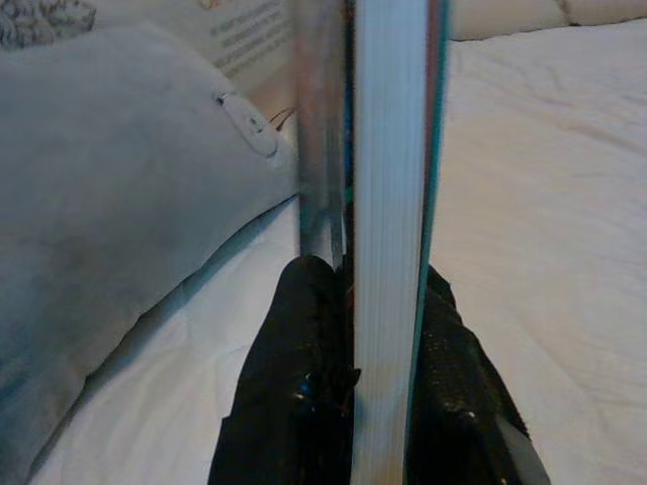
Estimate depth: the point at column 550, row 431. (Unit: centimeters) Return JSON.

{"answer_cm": 23.8}

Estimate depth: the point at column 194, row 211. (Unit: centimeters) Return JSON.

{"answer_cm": 33.9}

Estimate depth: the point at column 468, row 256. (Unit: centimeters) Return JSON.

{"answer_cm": 36.0}

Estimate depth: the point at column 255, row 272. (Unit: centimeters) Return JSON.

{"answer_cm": 38.2}

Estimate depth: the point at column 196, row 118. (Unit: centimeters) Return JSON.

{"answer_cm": 34.8}

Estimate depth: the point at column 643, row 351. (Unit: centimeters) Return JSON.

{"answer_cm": 27.0}

